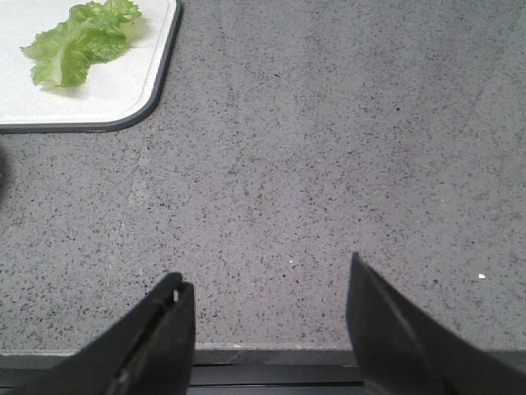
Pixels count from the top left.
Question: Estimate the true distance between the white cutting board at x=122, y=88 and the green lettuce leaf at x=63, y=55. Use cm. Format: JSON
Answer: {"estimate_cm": 6.9}

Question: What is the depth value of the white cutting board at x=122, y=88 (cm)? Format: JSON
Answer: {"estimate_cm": 41.0}

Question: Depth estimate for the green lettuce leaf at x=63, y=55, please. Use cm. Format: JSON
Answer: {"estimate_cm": 41.4}

